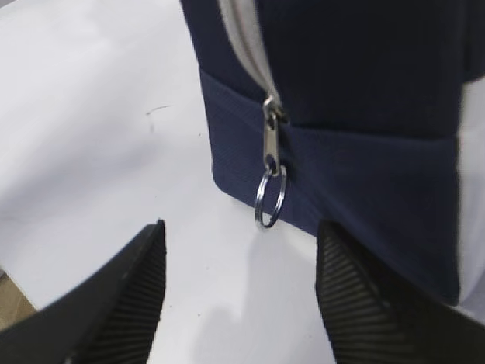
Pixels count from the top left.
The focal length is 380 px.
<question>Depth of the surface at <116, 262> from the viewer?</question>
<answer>9.3 cm.</answer>
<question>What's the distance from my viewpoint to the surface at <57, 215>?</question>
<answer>It's 25.8 cm away.</answer>
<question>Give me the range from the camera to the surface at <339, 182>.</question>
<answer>Somewhere near 13.3 cm.</answer>
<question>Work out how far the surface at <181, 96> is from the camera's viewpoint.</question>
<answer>32.0 cm from the camera.</answer>
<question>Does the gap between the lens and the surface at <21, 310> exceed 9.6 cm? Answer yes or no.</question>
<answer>yes</answer>
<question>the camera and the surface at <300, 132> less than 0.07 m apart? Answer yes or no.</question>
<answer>no</answer>
